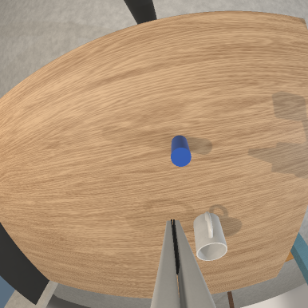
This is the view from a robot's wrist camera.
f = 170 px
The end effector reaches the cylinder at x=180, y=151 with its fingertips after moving 23 millimetres right, 6 millimetres up and 148 millimetres forward.
